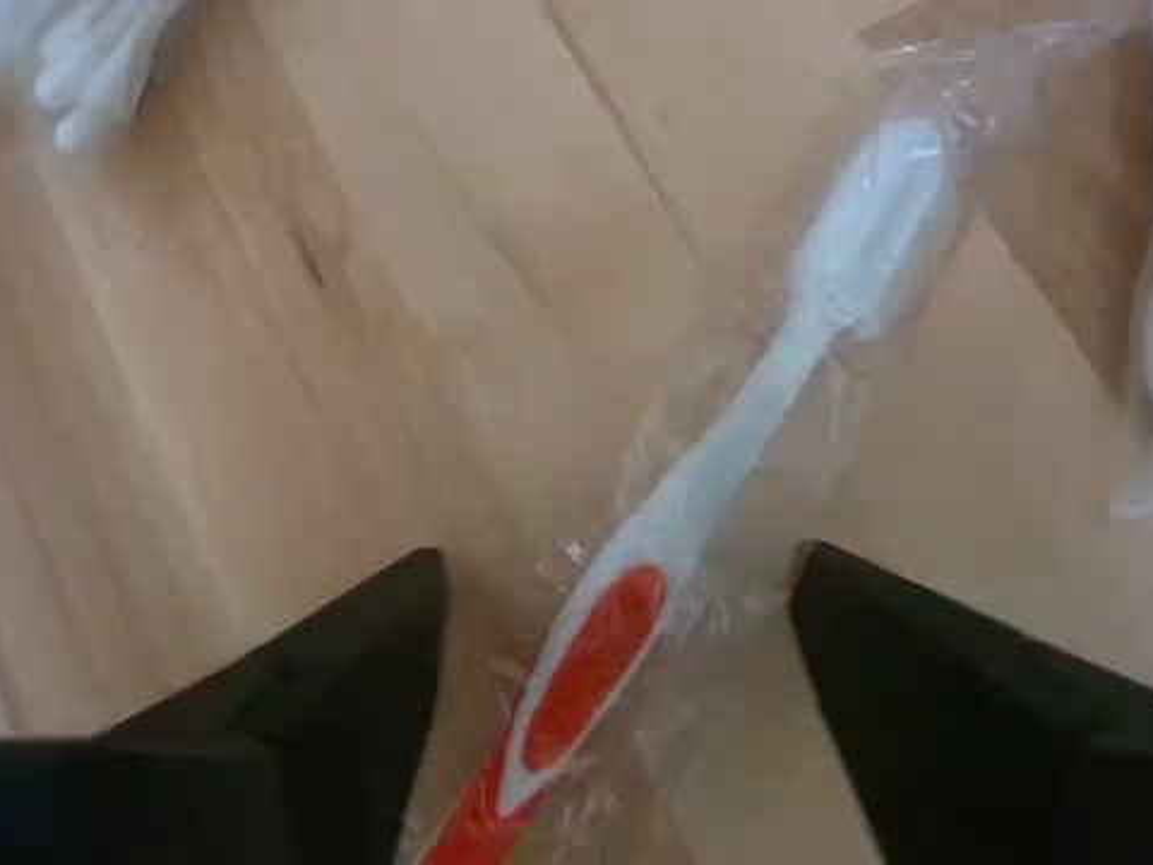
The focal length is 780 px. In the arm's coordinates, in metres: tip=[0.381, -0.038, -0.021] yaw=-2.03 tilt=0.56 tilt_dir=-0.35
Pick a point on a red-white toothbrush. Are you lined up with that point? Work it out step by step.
Red-white toothbrush: at (601, 635)
Going straight down, the gripper lands at: (630, 575)
Error right in the image ≈ -0.004 m
Error up in the image ≈ -0.008 m
Image right, in the arm's axes = (cos(yaw), sin(yaw)) = (cos(-2.03), sin(-2.03)) = (-0.443, -0.896)
Image up, in the arm's axes = (-sin(yaw), cos(yaw)) = (0.896, -0.443)
Move = error right × image right + error up × image up = -0.004 × (-0.443, -0.896) + (-0.008) × (0.896, -0.443) = (-0.005, 0.007) m
New position = tip + move = (0.381, -0.038) + (-0.005, 0.007) = (0.376, -0.031) m
Distance to move = √((-0.005)² + 0.007²) = 0.009 m
Lined up (within 0.02 m)? 0.009 < 0.02, so yes
